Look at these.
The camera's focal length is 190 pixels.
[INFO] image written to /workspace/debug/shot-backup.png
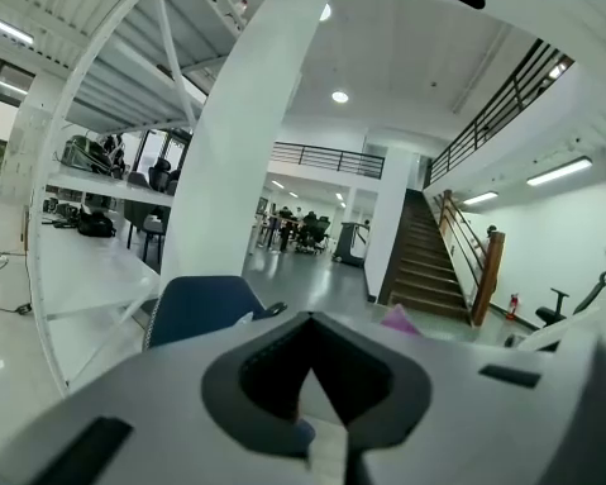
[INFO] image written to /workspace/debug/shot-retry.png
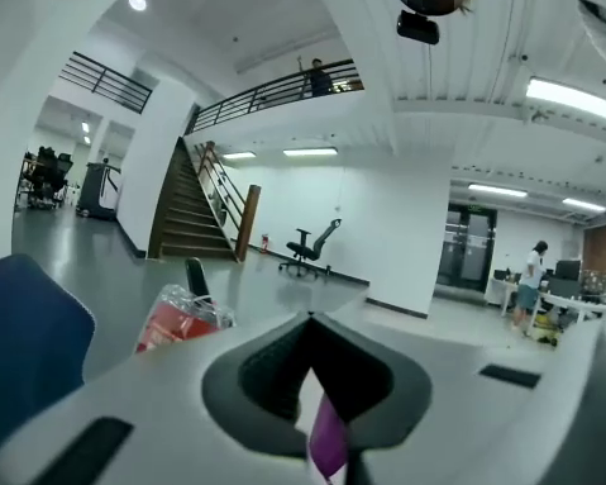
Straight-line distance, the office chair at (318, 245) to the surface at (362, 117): 2.0 m.
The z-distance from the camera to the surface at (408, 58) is 1.2 m.
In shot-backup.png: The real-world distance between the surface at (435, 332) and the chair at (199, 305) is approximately 2.1 m.
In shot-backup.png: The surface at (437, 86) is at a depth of 3.6 m.
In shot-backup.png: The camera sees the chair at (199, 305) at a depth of 0.5 m.
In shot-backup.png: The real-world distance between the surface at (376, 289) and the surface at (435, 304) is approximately 0.8 m.
